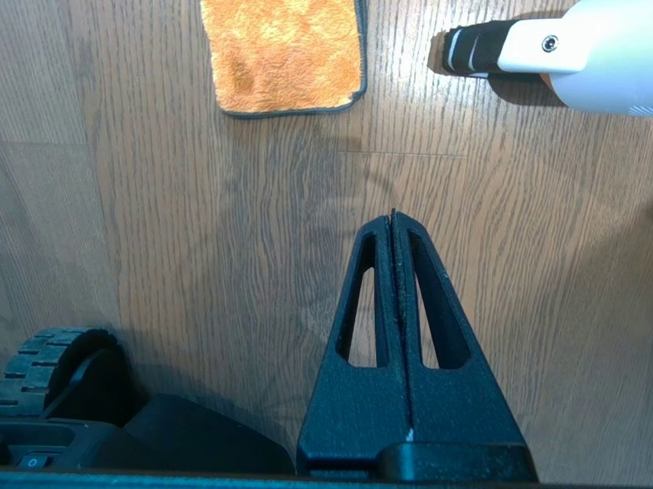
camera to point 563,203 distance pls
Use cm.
Roughly 42.8 centimetres from the viewpoint.
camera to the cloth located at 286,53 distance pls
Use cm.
Roughly 39.5 centimetres from the viewpoint.
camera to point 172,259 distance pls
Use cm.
Roughly 48.7 centimetres from the viewpoint.
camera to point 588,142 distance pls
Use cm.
Roughly 40.6 centimetres from the viewpoint.
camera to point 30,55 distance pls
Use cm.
Roughly 42.3 centimetres from the viewpoint.
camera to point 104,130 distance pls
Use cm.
Roughly 44.2 centimetres from the viewpoint.
